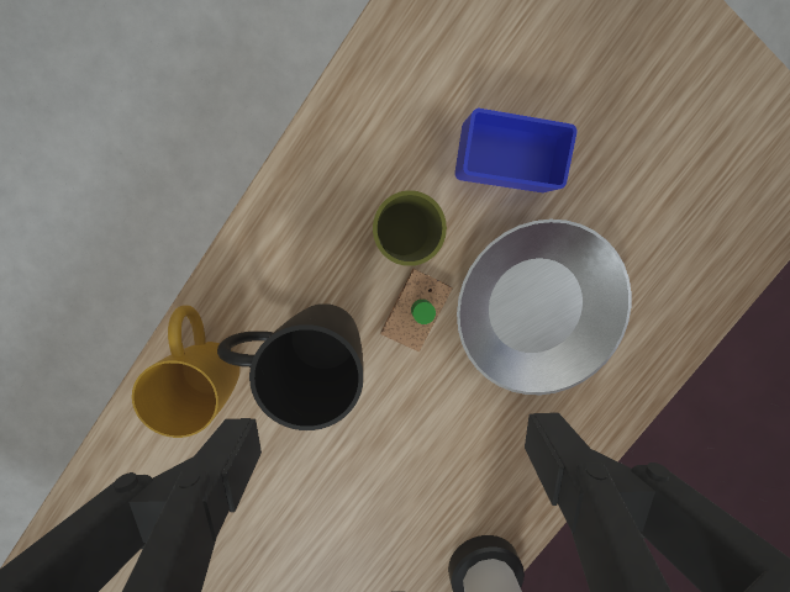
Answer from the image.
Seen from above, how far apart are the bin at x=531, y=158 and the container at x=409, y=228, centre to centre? 12.8 cm.
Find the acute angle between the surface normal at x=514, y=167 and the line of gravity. 0°.
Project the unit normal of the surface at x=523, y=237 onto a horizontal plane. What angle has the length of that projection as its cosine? 57°.
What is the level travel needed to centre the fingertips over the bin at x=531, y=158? 19.2 cm.
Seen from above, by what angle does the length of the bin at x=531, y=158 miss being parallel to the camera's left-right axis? 8°.
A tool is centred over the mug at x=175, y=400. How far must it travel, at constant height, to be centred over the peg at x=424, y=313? 23.0 cm.
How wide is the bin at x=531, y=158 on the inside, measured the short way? 5.1 cm.
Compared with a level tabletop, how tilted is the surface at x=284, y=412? 89°.
